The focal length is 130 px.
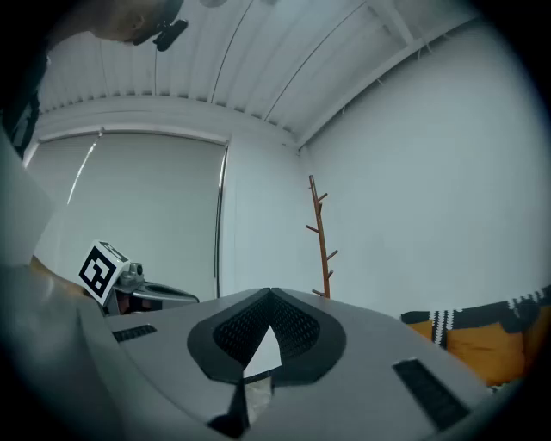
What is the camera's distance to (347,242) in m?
1.069

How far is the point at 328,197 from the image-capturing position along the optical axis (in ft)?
4.171

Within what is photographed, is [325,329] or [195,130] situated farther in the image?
[195,130]

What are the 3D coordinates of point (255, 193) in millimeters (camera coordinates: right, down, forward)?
(-179, -258, 1142)

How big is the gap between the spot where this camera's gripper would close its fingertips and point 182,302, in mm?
162

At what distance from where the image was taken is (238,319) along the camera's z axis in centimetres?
6.2

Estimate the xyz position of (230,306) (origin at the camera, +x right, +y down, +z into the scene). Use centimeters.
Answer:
(-2.8, 5.2, 7.0)

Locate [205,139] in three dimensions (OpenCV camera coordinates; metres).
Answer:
(-0.772, -0.909, 1.198)

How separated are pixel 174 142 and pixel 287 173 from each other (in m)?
1.297

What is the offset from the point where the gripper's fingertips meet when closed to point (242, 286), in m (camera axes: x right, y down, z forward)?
(-0.235, 0.420, 0.779)

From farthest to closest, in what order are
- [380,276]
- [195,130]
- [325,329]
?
[195,130] > [380,276] > [325,329]

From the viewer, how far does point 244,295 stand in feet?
0.290

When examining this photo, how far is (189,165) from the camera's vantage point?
3.602ft

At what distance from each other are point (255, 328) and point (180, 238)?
3.884ft

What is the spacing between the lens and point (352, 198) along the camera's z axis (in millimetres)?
1054

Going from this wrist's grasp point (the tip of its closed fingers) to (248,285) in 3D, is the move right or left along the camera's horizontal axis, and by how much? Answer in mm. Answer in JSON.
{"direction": "left", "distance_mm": 194}

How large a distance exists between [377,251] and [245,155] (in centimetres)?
144.7

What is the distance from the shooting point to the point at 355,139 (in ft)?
3.325

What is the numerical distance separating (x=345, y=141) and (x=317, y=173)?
46.3 cm

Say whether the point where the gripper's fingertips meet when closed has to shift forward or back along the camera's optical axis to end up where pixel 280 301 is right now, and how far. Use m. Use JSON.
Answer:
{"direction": "back", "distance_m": 0.021}

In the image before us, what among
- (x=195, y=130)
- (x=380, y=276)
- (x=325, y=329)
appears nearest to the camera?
(x=325, y=329)

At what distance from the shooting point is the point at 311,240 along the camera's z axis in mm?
1279

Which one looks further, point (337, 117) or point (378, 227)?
point (337, 117)

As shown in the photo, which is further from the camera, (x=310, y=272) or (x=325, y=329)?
(x=310, y=272)

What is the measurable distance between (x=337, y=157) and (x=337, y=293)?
4.465ft

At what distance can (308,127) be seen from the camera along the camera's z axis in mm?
1415

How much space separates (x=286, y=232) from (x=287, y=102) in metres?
1.407
